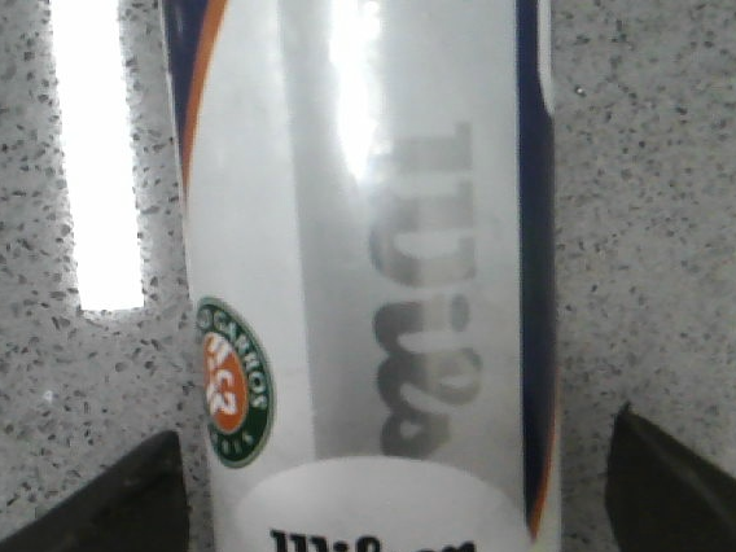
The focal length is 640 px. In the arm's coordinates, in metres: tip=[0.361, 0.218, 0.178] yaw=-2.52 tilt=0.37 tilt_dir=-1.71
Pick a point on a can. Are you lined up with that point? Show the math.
Can: pixel (368, 148)
Going straight down, the gripper lands at: (402, 471)
Error right in the image ≈ -0.012 m
Error up in the image ≈ 0.054 m
Image right, in the arm's axes = (cos(yaw), sin(yaw)) = (cos(-2.52), sin(-2.52)) = (-0.813, -0.582)
Image up, in the arm's axes = (-sin(yaw), cos(yaw)) = (0.582, -0.813)
Move = error right · image right + error up · image up = -0.012 · (-0.813, -0.582) + 0.054 · (0.582, -0.813) = (0.041, -0.037) m
New position = tip + move = (0.361, 0.218) + (0.041, -0.037) = (0.402, 0.181) m
Distance to move = √(0.041² + (-0.037)²) = 0.055 m
Lined up (within 0.02 m)? 0.055 ≥ 0.02, so no
